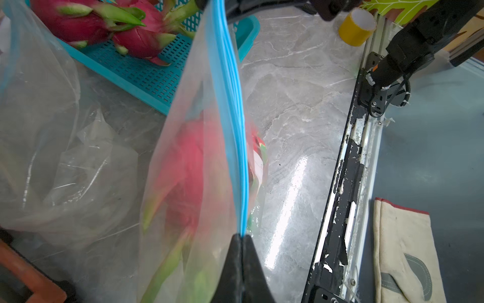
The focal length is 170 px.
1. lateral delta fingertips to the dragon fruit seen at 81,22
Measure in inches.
It's 9.9 inches to the left.
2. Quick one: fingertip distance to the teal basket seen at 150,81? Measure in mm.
Something like 389 millimeters.
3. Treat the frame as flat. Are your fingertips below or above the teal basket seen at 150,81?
In the frame, the fingertips are below the teal basket seen at 150,81.
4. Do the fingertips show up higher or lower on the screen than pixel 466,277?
The fingertips are higher in the 2D image.
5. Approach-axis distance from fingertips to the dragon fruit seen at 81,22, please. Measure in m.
0.259 meters from the fingertips.
